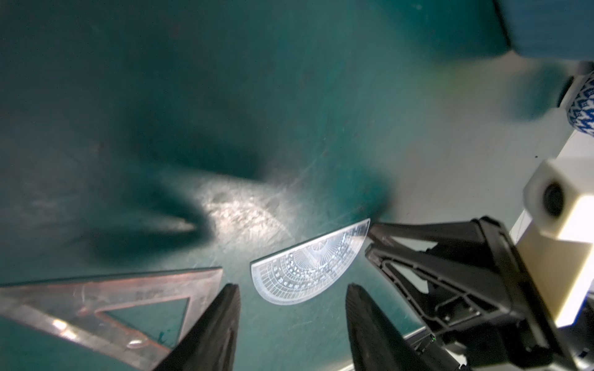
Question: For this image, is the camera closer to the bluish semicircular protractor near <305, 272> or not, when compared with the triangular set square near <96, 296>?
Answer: Nope.

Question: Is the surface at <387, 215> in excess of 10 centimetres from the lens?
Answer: Yep.

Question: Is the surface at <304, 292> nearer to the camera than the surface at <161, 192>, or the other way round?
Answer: The surface at <161, 192>.

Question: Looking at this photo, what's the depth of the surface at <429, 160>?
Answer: Roughly 18.2 centimetres.

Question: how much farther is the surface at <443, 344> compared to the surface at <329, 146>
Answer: Roughly 3.4 centimetres.

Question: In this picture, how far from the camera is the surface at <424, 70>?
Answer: Roughly 13.9 centimetres.

